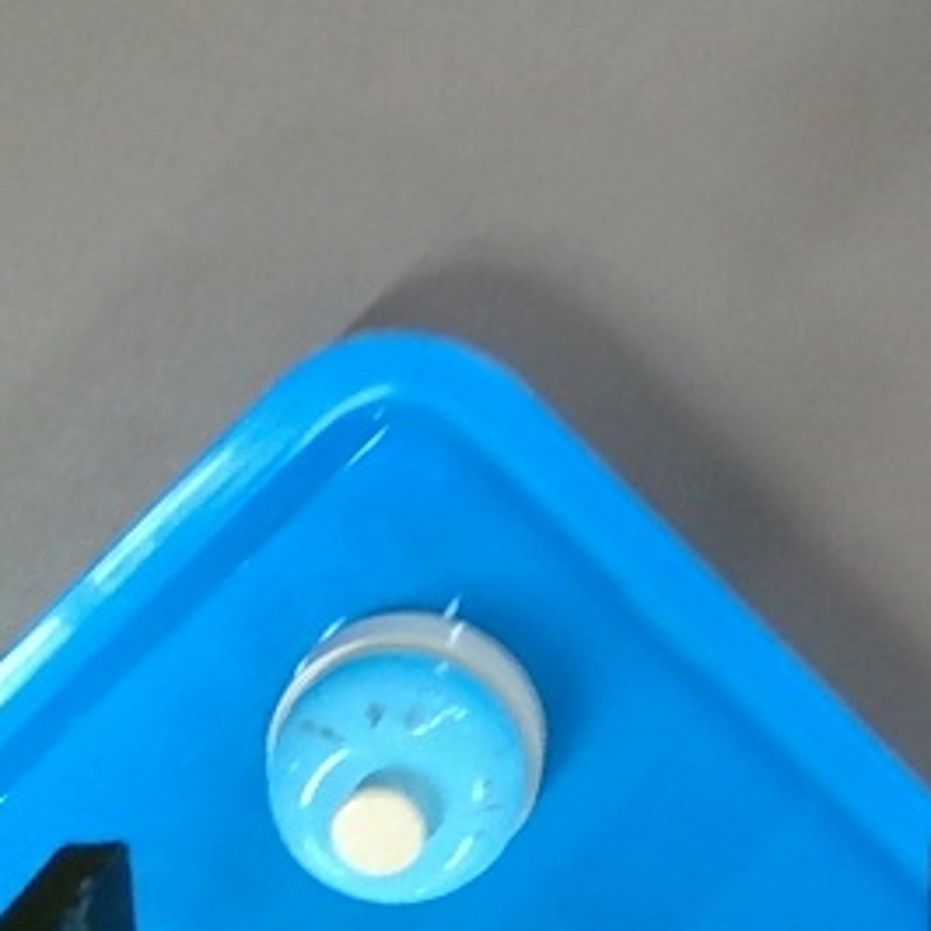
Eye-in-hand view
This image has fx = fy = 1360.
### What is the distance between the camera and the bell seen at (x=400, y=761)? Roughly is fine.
Depth: 29 centimetres.

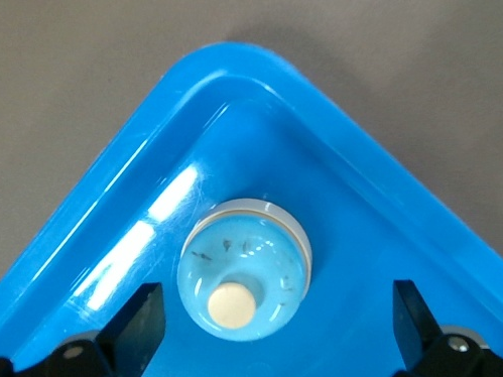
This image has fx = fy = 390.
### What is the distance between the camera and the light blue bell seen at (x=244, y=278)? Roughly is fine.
Depth: 16 centimetres.

